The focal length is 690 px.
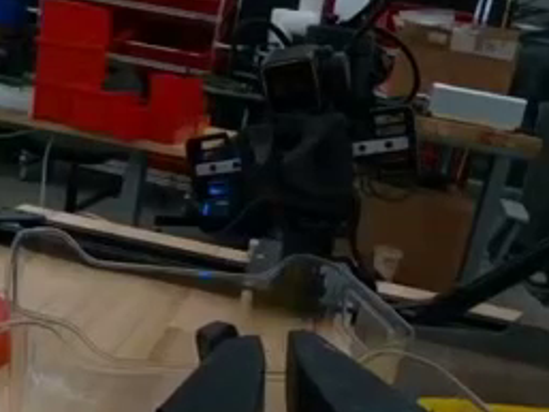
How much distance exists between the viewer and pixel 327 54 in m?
0.566

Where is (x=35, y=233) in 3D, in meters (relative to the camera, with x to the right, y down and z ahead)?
(-0.281, 0.033, 0.792)

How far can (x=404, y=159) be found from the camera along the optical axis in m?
0.554

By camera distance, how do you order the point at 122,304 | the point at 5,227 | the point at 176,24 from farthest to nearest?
the point at 176,24 → the point at 5,227 → the point at 122,304

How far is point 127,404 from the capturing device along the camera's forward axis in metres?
0.487

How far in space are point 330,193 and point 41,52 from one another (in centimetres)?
188.5

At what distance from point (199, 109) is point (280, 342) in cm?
175.7

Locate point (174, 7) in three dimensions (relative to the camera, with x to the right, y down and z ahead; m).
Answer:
(-0.533, -1.036, 3.656)

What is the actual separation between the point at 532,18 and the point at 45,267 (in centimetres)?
500.2

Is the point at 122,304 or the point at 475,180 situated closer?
the point at 122,304

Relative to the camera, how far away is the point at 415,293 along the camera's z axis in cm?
91.9

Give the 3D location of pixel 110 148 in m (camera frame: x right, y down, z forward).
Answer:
(-0.555, -0.192, 2.304)

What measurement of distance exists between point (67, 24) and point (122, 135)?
385mm

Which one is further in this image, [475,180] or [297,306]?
[475,180]

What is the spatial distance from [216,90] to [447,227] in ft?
3.530

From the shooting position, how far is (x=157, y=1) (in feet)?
12.002

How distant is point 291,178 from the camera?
1.618ft

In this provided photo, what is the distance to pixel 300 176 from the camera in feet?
1.636

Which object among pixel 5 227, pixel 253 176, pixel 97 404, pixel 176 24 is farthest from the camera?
pixel 176 24

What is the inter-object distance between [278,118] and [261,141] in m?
0.033

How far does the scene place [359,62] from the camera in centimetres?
60.8

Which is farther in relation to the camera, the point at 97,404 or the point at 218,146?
the point at 218,146

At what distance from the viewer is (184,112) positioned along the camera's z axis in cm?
227.5
